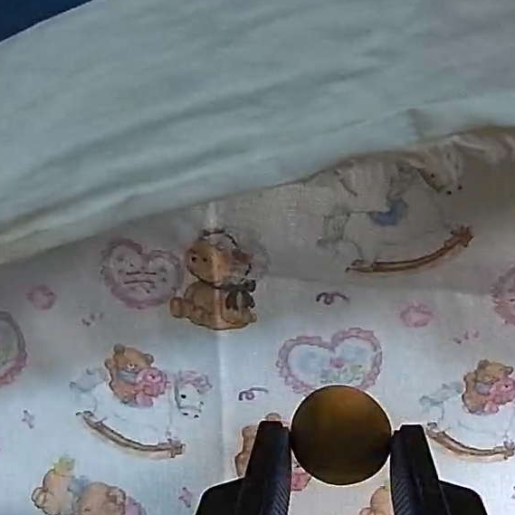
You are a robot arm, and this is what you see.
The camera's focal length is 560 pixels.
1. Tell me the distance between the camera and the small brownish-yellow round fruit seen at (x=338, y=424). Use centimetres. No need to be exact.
12 centimeters
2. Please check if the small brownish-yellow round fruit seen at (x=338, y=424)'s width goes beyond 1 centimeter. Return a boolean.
true
